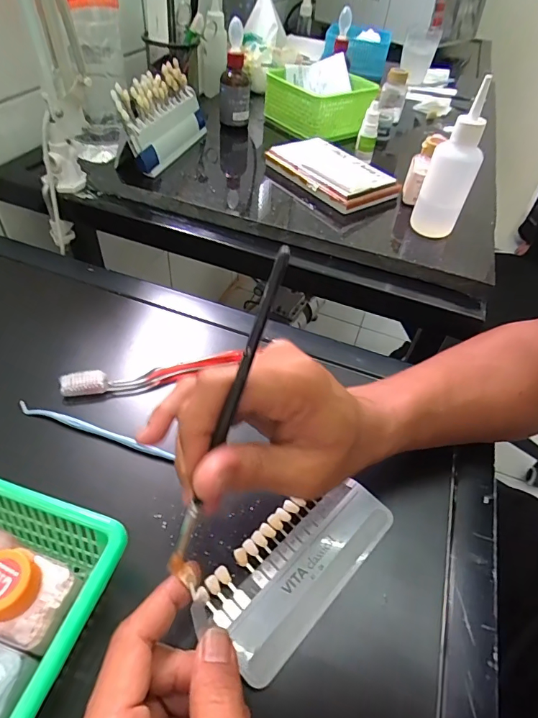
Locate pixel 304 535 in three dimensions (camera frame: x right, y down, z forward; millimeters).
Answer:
(26, 127, 304)

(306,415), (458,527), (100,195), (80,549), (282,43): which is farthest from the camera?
(282,43)

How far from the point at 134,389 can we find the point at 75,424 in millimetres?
57

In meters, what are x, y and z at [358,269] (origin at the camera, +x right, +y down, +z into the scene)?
(0.097, -0.097, 0.460)

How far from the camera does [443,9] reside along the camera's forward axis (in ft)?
3.88

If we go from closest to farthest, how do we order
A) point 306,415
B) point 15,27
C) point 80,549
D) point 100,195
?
point 306,415 < point 80,549 < point 15,27 < point 100,195

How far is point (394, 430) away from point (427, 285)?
228mm

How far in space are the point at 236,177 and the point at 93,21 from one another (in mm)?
278

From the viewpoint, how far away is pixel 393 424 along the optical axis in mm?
273

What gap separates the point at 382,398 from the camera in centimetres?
29.3

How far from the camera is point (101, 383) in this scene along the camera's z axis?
1.227 ft

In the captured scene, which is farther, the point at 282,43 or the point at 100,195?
the point at 282,43

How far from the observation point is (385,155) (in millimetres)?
685

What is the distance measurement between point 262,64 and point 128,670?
87.9 cm

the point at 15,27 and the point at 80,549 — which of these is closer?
the point at 80,549

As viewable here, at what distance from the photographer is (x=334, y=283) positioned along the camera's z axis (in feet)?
1.46

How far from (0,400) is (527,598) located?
0.65 metres

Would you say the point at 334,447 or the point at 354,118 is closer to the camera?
the point at 334,447

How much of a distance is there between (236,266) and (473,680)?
40.4 cm

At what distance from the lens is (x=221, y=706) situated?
0.598 feet

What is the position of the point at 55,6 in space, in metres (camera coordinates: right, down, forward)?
(-0.209, -0.344, 0.413)

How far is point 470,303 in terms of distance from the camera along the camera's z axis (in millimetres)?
439

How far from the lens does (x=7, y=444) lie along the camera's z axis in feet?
1.88
